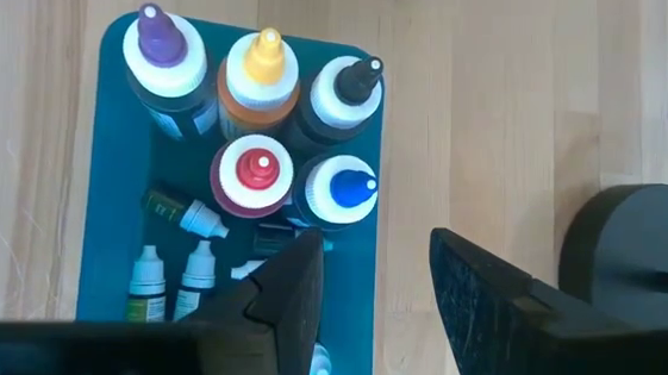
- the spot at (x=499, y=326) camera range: 2.7 inches
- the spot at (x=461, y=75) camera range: 11.2 inches
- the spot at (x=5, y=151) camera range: 8.1 inches
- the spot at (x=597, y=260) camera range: 10.6 inches
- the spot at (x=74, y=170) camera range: 8.4 inches
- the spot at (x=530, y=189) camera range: 11.4 inches
